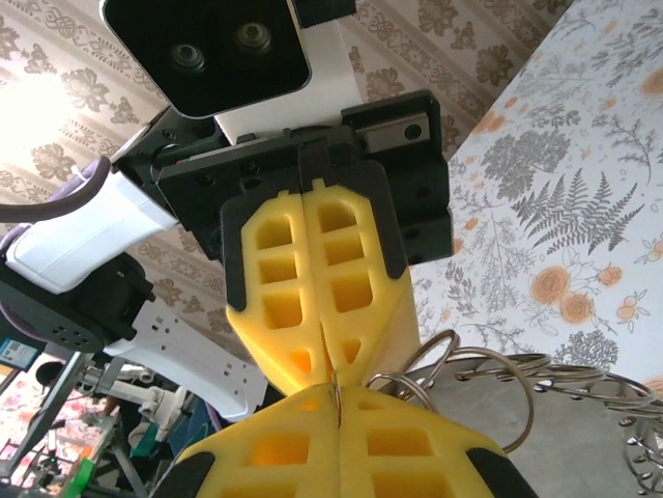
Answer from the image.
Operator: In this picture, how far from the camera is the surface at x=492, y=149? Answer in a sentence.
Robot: The surface at x=492, y=149 lies at roughly 60.5 cm from the camera.
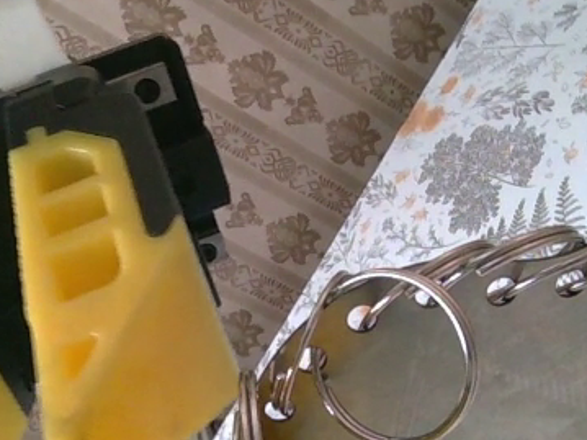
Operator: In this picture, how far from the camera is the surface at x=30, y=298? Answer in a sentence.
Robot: The surface at x=30, y=298 lies at roughly 8.8 cm from the camera.
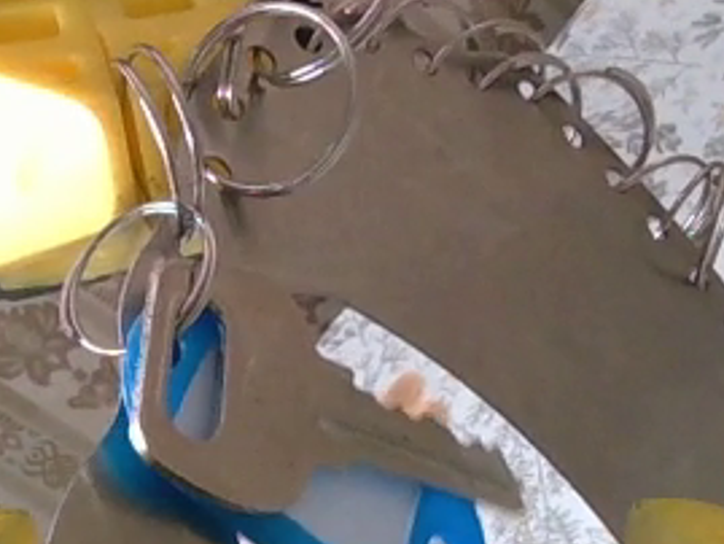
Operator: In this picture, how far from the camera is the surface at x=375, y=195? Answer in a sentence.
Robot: The surface at x=375, y=195 lies at roughly 14.5 cm from the camera.
